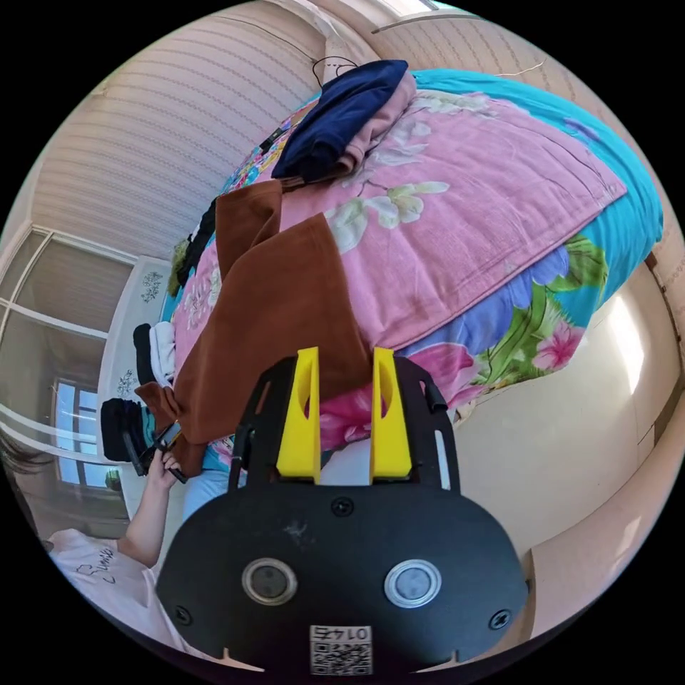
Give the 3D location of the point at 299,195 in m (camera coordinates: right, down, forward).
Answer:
(-0.077, -0.266, 0.278)

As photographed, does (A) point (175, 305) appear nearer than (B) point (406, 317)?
No

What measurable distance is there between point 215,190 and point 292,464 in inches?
76.60

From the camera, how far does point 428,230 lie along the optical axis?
0.137m

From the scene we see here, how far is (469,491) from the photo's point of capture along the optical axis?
0.433 m

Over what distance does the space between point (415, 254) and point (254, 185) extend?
21.7 cm

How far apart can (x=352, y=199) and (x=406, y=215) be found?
3.37 inches

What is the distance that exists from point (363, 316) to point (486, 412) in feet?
1.745

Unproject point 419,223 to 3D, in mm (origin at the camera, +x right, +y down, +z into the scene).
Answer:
(64, -107, 141)

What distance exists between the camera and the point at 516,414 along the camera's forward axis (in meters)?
0.412

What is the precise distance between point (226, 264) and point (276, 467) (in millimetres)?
283

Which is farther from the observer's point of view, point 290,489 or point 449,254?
point 449,254

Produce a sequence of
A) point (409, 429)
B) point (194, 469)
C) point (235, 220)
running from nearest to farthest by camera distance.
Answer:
point (409, 429)
point (235, 220)
point (194, 469)

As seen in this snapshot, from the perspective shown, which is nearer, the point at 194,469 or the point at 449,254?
the point at 449,254

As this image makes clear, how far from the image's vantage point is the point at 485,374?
147 mm

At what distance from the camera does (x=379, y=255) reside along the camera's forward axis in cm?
16.3

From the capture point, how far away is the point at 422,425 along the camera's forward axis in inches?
2.85

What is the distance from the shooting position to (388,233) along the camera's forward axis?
16.0cm

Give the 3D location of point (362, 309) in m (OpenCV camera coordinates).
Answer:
(0.016, -0.036, 0.170)

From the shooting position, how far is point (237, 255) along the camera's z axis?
234mm

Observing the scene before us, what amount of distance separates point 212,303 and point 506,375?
23.31 inches

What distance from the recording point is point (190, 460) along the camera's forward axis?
15.69 inches

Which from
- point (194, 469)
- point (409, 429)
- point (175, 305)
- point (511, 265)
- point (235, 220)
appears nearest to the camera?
point (409, 429)
